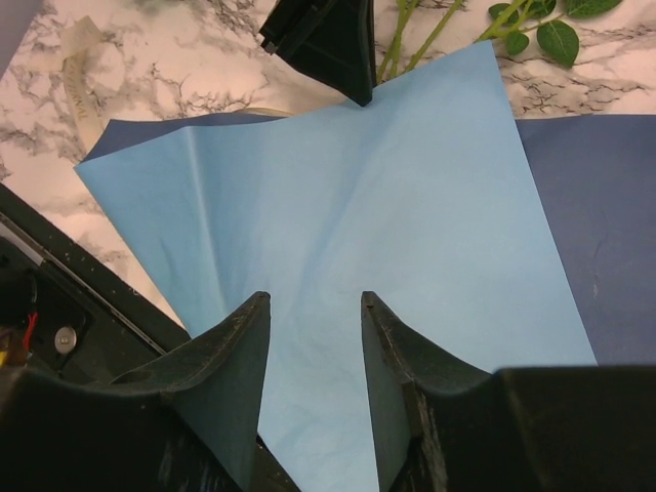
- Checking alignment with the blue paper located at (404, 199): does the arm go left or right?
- right
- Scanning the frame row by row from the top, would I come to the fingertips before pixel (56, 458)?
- yes
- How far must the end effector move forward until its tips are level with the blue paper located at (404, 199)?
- 16.6 cm
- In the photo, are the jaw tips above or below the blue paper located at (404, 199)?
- below
